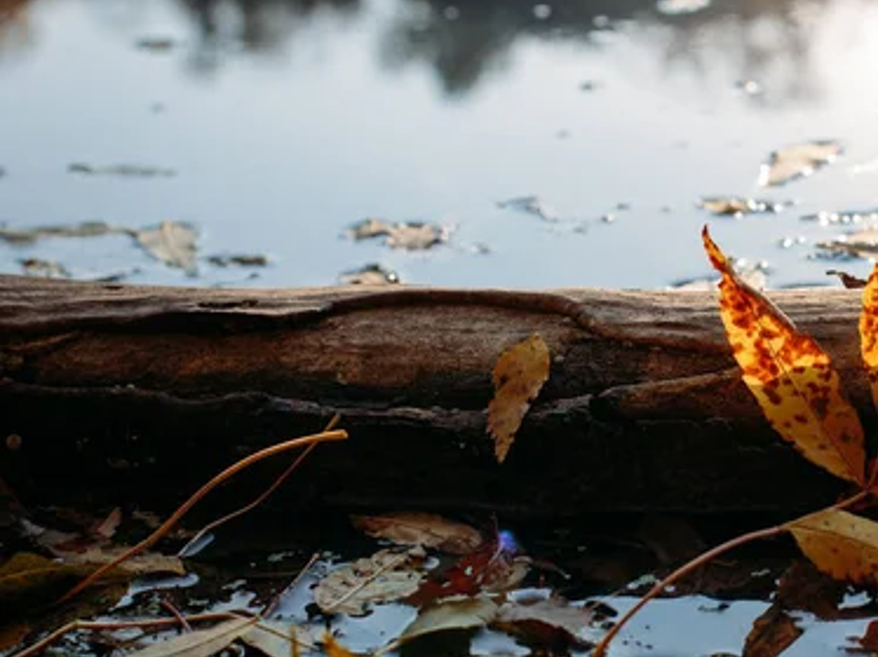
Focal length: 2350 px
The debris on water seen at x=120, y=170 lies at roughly 1.256 meters from the camera.
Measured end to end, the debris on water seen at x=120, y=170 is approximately 0.056 meters.
